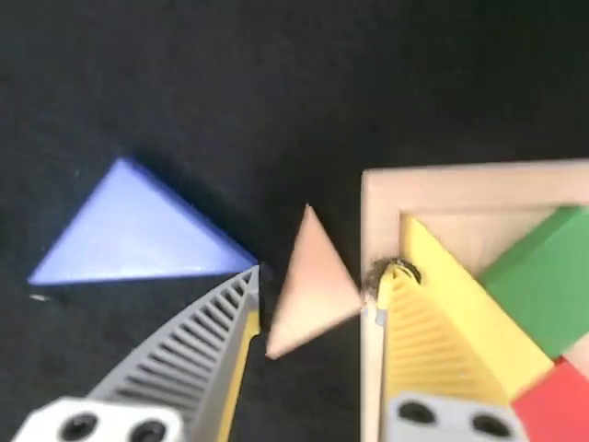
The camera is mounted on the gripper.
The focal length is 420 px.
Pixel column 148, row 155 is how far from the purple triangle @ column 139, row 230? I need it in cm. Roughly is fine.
~2 cm.
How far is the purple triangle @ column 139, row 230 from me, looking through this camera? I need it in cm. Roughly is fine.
~11 cm.
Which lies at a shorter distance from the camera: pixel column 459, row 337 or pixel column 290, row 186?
Pixel column 459, row 337.
